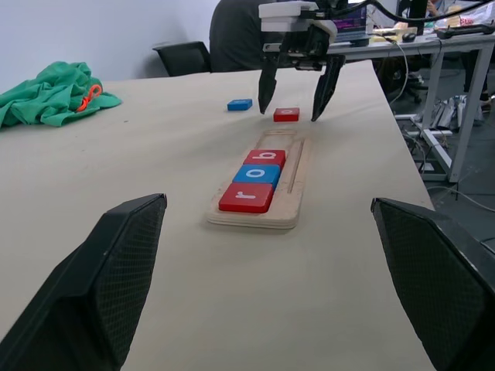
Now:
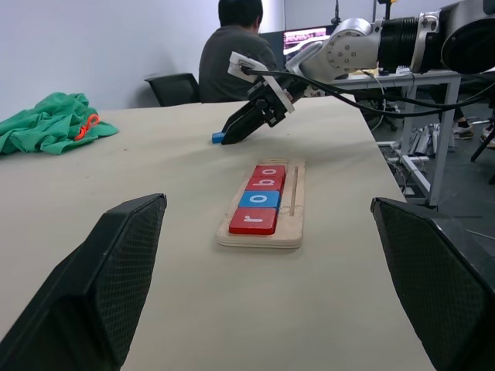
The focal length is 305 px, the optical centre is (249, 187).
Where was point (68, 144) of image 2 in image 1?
[68, 115]
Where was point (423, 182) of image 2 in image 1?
[444, 158]
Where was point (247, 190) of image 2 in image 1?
[245, 164]
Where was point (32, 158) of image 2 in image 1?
[32, 130]
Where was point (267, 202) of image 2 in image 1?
[264, 177]
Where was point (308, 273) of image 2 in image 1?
[302, 257]
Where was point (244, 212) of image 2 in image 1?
[237, 187]
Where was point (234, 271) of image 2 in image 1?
[222, 253]
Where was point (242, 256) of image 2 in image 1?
[232, 236]
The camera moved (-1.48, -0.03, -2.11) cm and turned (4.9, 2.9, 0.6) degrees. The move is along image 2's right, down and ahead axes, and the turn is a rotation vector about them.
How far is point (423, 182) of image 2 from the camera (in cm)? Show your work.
In image 1: (444, 158)
Lens distortion: small
Without the rotation = (444, 158) rotated by (-4.9, -2.9, -0.6) degrees = (422, 183)
Shift in x = 422 - 423 = -1 px, too small to triangulate
Estimated depth ≈ 153.3 cm
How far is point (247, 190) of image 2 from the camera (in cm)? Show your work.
In image 1: (245, 164)
Lens distortion: small
Without the rotation = (245, 164) rotated by (-4.9, -2.9, -0.6) degrees = (229, 190)
Shift in x = 229 - 247 = -18 px
Pixels from centre = 229 - 249 = -20 px
Depth = (focal length × move right - pixels from centre × move ahead) / shift = (305 × (-1.48) - (-20) × (-2.11)) / (-18) = (-451.4 - 42.2) / (-18) = -493.6 / (-18) = 27.4 cm
